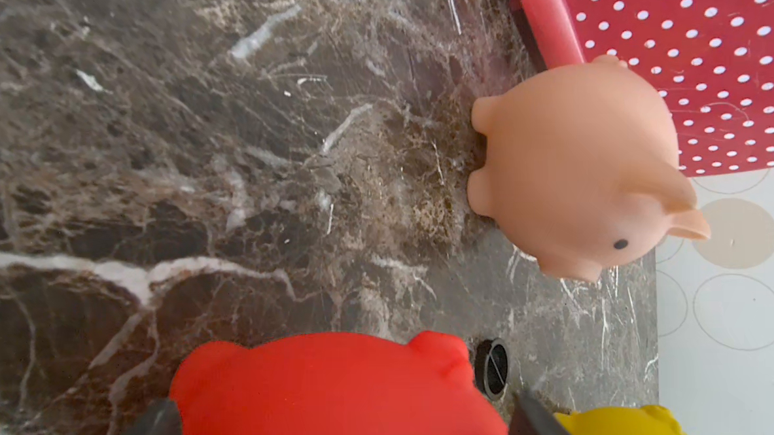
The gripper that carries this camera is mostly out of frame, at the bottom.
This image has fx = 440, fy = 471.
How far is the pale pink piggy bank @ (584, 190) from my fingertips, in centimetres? about 18.6 centimetres
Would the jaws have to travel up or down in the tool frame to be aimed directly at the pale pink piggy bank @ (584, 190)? down
